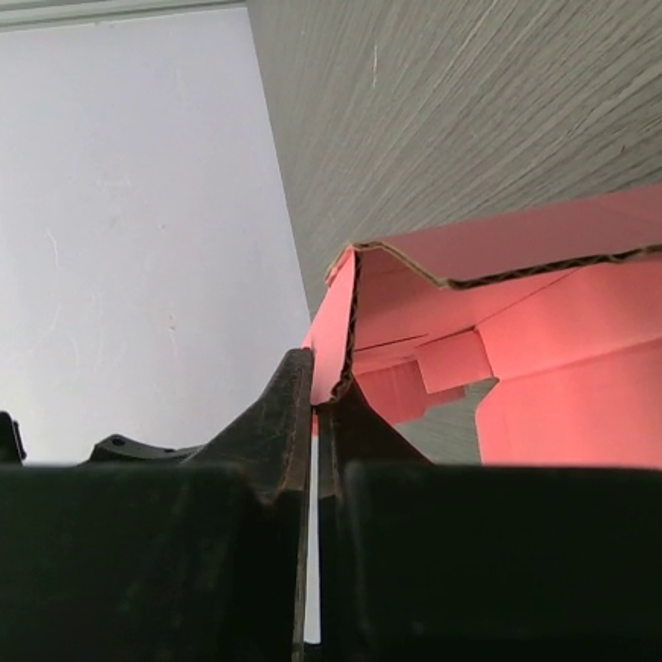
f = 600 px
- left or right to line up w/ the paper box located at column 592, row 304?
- Right
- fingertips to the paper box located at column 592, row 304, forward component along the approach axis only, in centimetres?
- 2.0 cm
